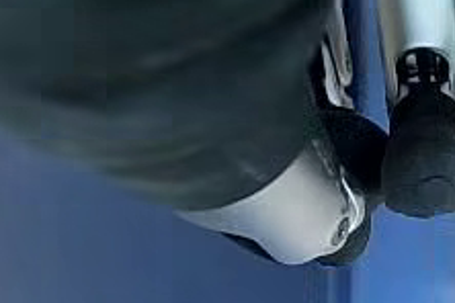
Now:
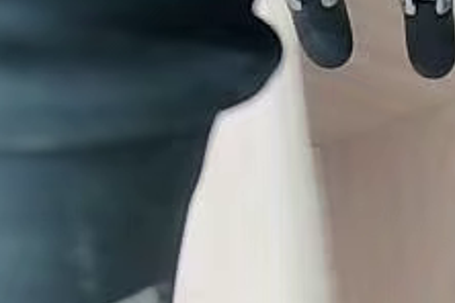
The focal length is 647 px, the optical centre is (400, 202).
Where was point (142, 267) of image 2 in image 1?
on the gripper
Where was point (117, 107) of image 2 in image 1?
on the gripper
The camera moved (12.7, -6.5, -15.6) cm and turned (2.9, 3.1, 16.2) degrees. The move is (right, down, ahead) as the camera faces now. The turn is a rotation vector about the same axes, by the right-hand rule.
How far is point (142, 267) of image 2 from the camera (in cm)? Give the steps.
Match in image 1: it moves with the camera, so can't triangulate
Depth by eye ≈ 9.4 cm
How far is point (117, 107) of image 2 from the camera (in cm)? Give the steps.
Match in image 1: it moves with the camera, so can't triangulate
Depth by eye ≈ 7.3 cm
